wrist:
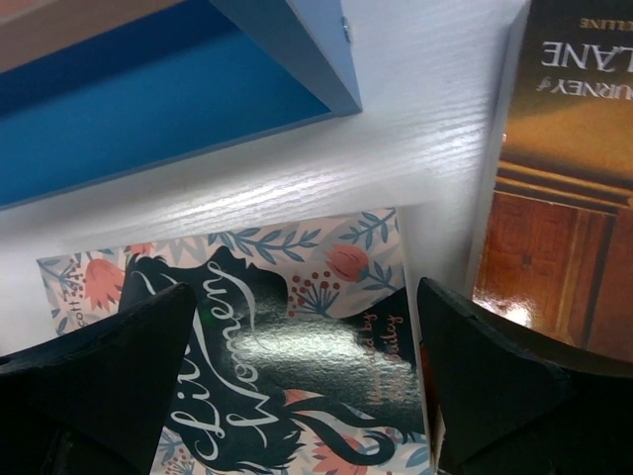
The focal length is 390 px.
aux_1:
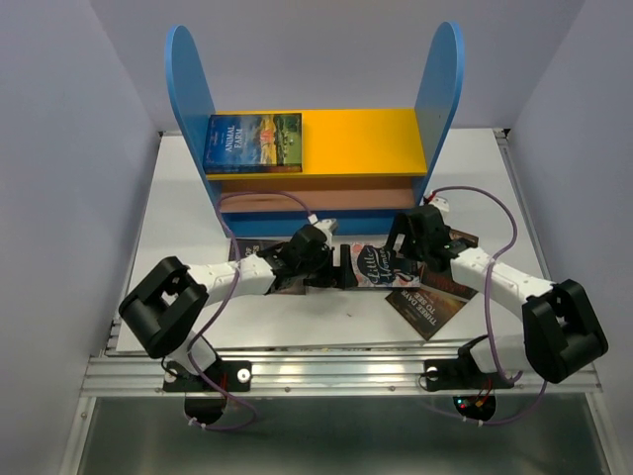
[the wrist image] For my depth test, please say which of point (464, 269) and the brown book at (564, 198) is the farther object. point (464, 269)
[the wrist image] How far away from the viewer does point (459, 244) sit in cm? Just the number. 18.4
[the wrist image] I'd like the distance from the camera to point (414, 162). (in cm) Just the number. 18.4
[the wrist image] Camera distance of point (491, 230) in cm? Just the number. 15.5
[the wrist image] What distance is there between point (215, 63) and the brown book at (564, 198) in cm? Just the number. 16.7
